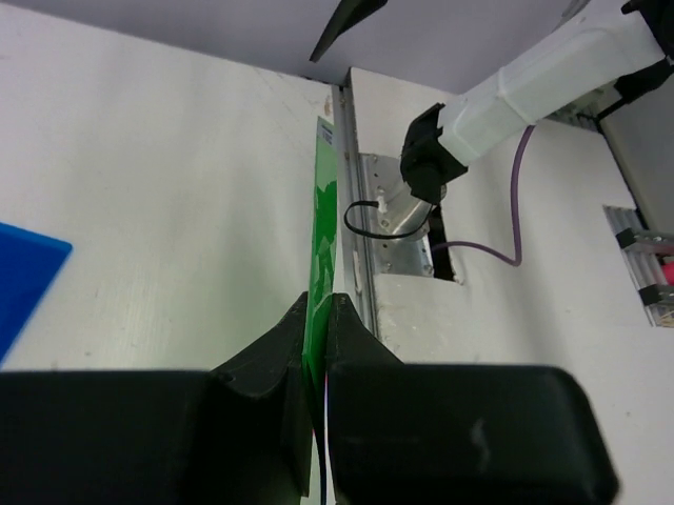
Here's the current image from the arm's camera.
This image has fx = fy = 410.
Query: Distance of pixel (562, 254) from the lens (centimeters)? No need to be exact. Number only.
Result: 69
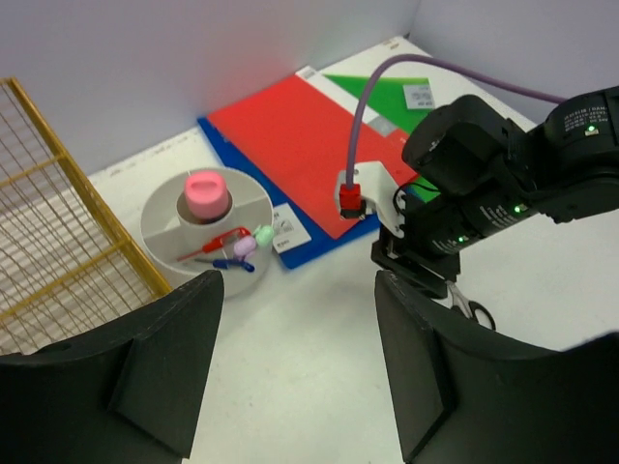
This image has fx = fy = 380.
Query: Distance of pixel (160, 375) from the lens (centimeters)? No need to be exact. Number only.
Result: 9
